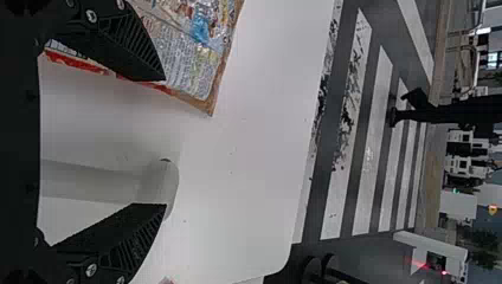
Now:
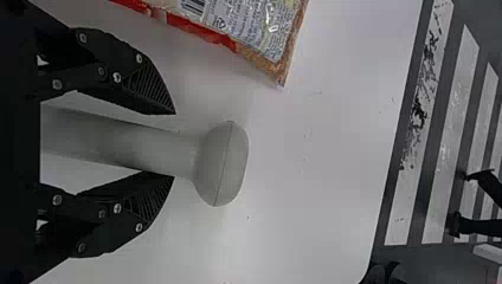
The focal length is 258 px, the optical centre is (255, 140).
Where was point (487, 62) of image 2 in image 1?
[399, 77]
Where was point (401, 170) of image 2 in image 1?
[333, 172]
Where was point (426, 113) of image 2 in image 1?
[353, 120]
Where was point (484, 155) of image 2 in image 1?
[400, 156]
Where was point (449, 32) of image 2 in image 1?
[369, 52]
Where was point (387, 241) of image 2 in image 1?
[323, 236]
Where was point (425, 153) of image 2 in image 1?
[353, 155]
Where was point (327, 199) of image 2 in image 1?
[251, 203]
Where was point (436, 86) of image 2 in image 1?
[360, 98]
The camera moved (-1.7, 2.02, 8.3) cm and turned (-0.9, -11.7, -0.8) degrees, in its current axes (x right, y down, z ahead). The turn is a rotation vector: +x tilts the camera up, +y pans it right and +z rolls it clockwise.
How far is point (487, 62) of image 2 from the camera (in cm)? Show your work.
In image 1: (399, 77)
Lens distortion: small
With the camera's turn undone = (399, 77) rotated by (0.9, 11.7, 0.8) degrees = (480, 65)
Disparity in x = 480 - 487 = -7 px, too small to triangulate
Estimated depth ≈ 309.8 cm
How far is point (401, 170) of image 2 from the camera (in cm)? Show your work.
In image 1: (333, 172)
Lens distortion: small
With the camera's turn undone = (333, 172) rotated by (0.9, 11.7, 0.8) degrees = (394, 172)
Disparity in x = 394 - 401 = -7 px, too small to triangulate
Estimated depth ≈ 208.0 cm
